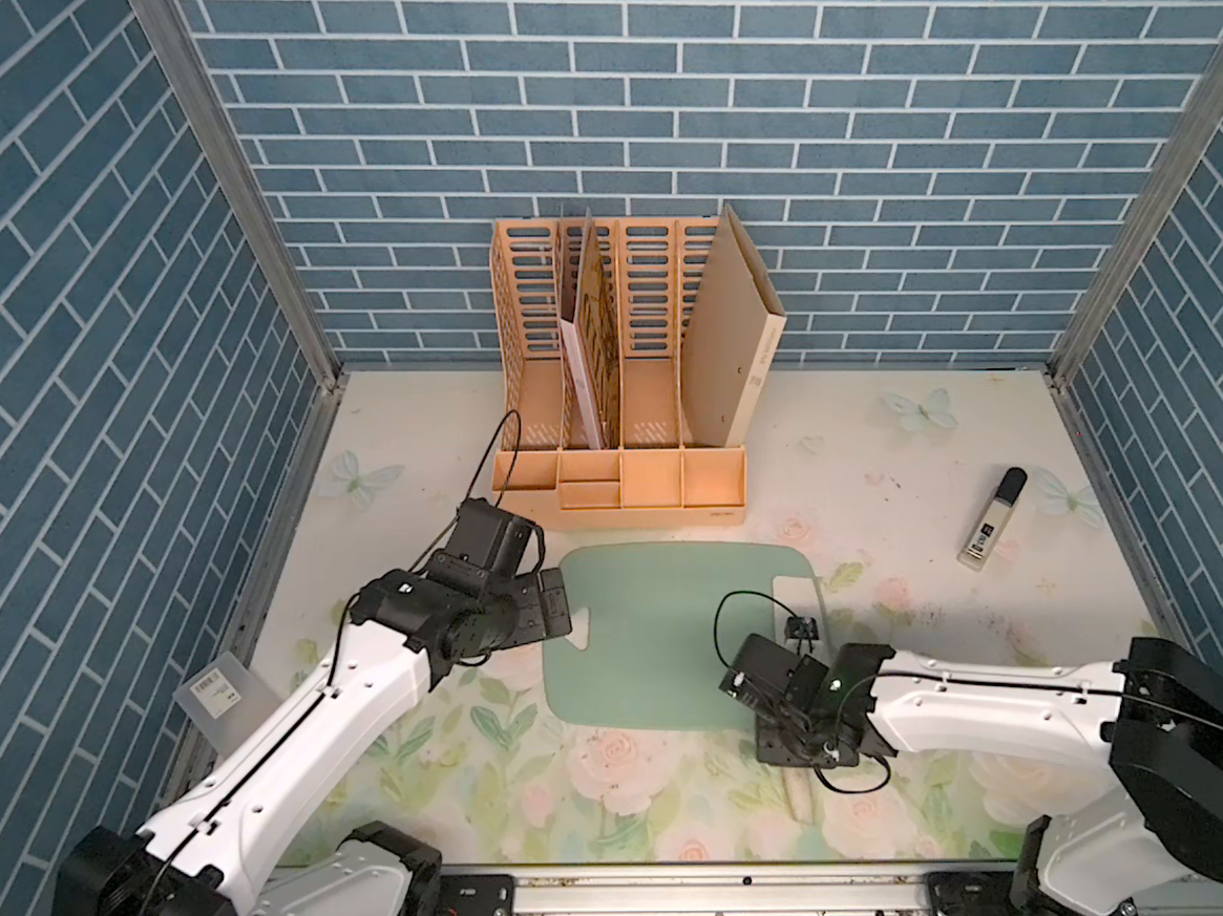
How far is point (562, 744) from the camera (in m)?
0.861
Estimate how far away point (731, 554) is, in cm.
102.3
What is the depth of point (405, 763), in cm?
85.0
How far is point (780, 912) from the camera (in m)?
0.770
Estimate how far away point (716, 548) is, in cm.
102.3
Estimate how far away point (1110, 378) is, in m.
1.175
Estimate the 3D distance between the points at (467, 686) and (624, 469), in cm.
32.4
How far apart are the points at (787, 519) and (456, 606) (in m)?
0.582
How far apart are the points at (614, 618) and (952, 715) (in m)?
0.490
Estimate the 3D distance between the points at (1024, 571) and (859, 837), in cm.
41.7
